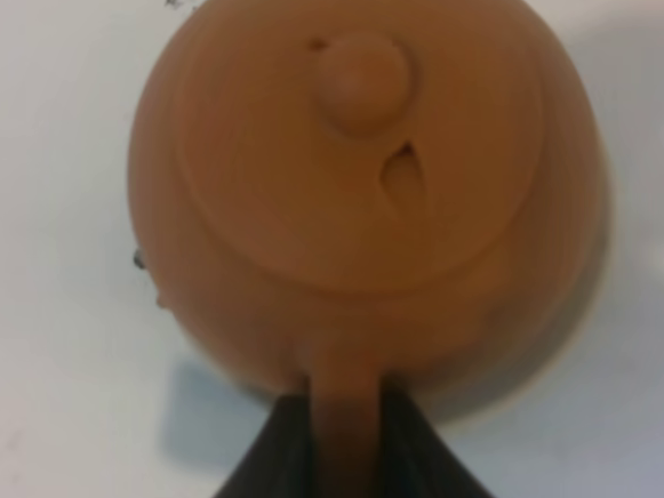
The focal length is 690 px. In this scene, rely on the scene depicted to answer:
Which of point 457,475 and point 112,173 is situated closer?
point 457,475

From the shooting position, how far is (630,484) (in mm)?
160

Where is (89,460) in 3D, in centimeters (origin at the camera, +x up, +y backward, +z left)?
(-5.2, -17.0, 5.9)

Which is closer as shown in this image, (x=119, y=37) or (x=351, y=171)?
(x=351, y=171)

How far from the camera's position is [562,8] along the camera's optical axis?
0.182 metres

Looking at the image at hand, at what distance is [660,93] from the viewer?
0.578 ft

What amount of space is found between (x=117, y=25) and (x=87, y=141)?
0.033 m

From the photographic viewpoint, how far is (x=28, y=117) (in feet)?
0.611

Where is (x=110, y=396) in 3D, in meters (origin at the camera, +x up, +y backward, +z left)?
(-0.037, -0.172, 0.055)

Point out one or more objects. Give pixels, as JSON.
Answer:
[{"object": "brown teapot", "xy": [365, 179]}]

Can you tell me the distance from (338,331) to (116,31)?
114 millimetres

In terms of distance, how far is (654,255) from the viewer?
6.65 inches

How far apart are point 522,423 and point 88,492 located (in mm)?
105

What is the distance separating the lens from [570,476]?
16.2 cm

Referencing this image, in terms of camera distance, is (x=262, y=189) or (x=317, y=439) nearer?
(x=317, y=439)

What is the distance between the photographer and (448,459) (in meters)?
0.093

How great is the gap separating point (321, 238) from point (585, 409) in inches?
3.26

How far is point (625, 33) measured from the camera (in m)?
0.180
